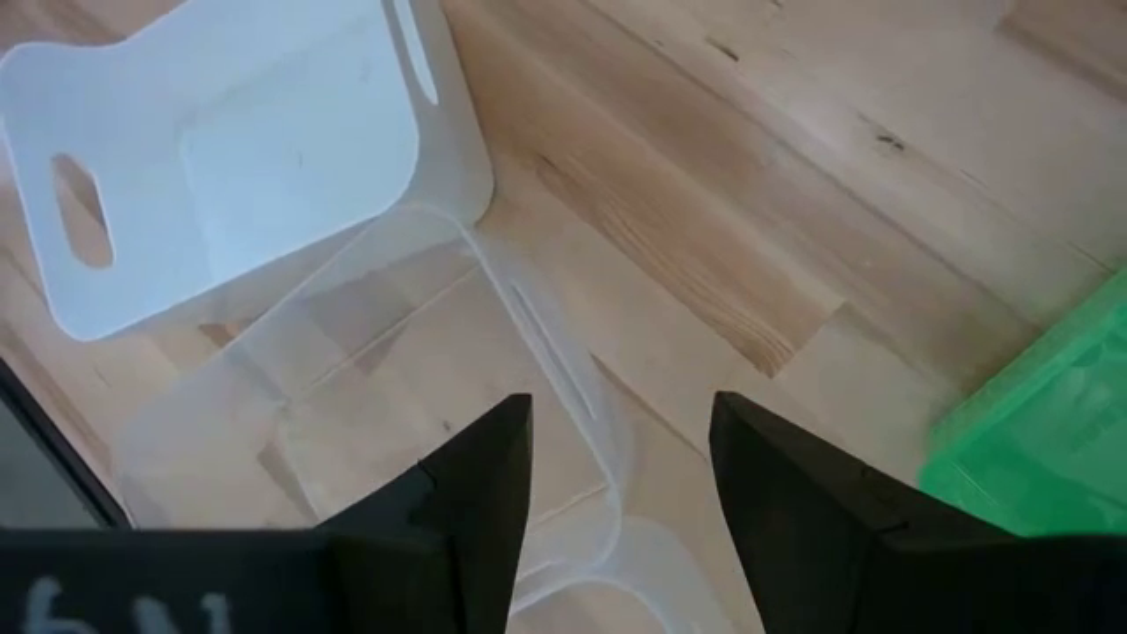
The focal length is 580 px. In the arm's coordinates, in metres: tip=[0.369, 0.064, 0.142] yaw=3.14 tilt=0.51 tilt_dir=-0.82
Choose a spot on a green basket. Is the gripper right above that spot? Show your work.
Green basket: at (1027, 465)
Spot straight below the gripper: (721, 367)
Offset right in the picture ~ 0.112 m
Offset up in the picture ~ -0.035 m
Picture right, in the arm's axes = (cos(yaw), sin(yaw)) = (cos(3.14), sin(3.14)) = (-1.000, 0.002)
Picture up, in the arm's axes = (-sin(yaw), cos(yaw)) = (-0.002, -1.000)
Move = offset right * picture right + offset up * picture up = 0.112 * (-1.000, 0.002) + (-0.035) * (-0.002, -1.000) = (-0.112, 0.035) m
Target = tip + move = (0.369, 0.064) + (-0.112, 0.035) = (0.257, 0.099) m
Distance to move = sqrt((-0.112)**2 + 0.035**2) = 0.117 m
Lined up (within 0.02 m)? 0.117 >= 0.02, so no
